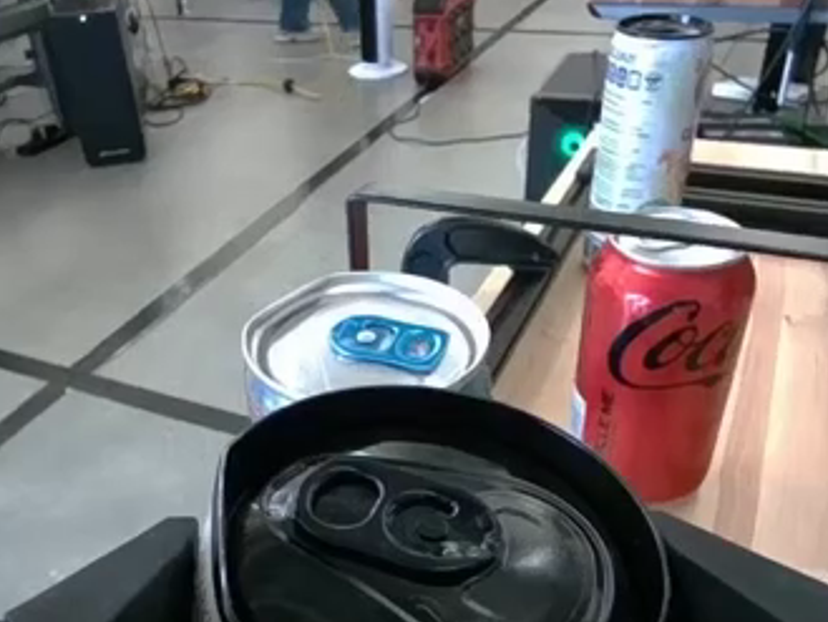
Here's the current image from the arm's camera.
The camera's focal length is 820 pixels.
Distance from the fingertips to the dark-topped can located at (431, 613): 0.018 m.
